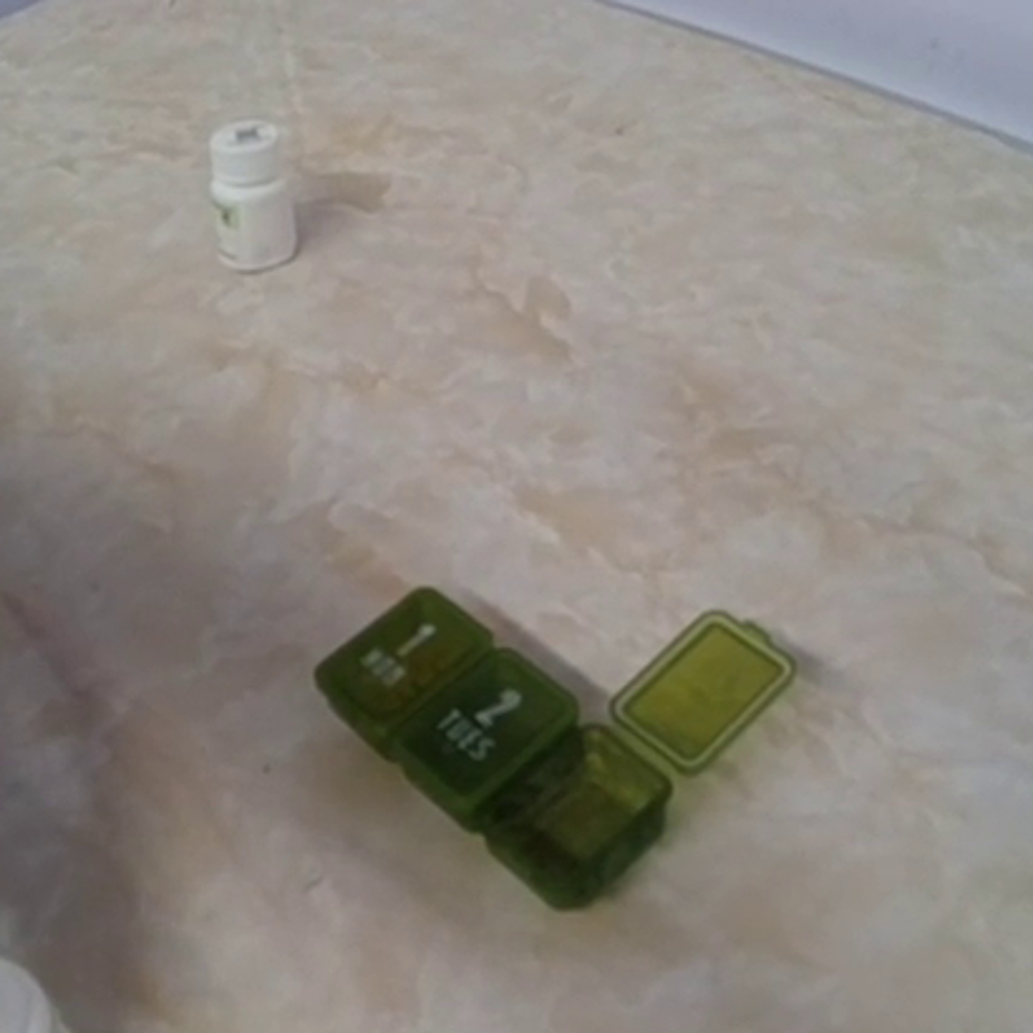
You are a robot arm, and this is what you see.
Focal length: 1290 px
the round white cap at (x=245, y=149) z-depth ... 44cm
